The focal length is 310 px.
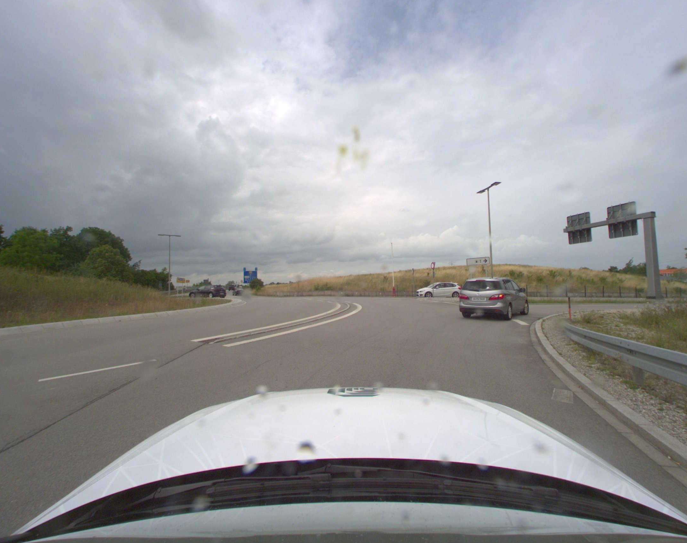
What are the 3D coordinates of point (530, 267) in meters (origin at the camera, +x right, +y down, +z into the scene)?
(36.78, -0.80, 60.02)

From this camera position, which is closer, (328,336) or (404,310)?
(328,336)

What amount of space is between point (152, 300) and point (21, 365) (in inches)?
648

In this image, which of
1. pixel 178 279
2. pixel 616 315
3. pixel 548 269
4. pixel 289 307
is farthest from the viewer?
pixel 548 269

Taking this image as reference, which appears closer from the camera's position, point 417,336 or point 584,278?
point 417,336

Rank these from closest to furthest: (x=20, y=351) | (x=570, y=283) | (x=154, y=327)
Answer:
(x=20, y=351) < (x=154, y=327) < (x=570, y=283)

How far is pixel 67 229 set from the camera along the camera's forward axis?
5441cm

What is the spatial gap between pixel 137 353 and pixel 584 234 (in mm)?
38581

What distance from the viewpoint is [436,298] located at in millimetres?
26322

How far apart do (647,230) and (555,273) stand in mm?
27130

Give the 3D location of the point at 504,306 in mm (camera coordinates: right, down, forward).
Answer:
(5575, 1214, 10622)

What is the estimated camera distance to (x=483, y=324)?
404 inches

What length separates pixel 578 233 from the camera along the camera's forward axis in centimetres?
3164

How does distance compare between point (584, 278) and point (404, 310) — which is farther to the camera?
point (584, 278)

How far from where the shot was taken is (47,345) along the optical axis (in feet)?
26.1

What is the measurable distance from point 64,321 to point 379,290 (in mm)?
31958

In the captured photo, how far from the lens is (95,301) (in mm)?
17615

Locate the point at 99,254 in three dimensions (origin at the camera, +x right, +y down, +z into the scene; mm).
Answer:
(-38126, -2610, 48939)

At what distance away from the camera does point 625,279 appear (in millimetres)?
54664

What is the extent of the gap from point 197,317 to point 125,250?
209 feet

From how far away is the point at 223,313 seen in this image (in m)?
15.1

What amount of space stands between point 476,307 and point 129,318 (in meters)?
13.5

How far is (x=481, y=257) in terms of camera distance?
67.6 ft
